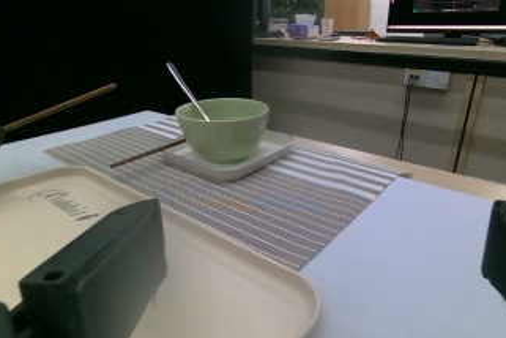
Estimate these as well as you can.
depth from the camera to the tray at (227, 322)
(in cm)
22.0
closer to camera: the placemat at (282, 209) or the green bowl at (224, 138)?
placemat
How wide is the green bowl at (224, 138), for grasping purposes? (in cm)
10.1
